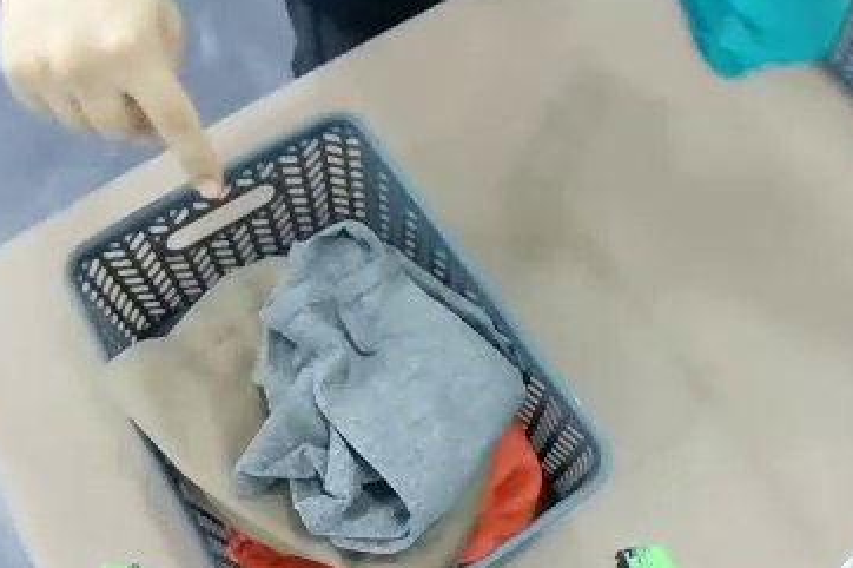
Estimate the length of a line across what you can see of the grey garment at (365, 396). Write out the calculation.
Actual span ≈ 14.1 cm
Opposite edges: (261, 337), (485, 464)
Apparent span = √((485 - 261)² + (464 - 337)²) = 257 px
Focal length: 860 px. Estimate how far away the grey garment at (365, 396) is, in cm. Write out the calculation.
Distance from the camera = focal length × actual span / apparent span = 860 × 14.1 / 257 = 47.2 cm
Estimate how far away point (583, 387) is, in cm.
58.5
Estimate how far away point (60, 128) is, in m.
1.847
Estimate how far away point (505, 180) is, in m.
0.673
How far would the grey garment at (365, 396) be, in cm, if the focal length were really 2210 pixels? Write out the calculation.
Distance from the camera = focal length × actual span / apparent span = 2210 × 14.1 / 257 = 121.2 cm
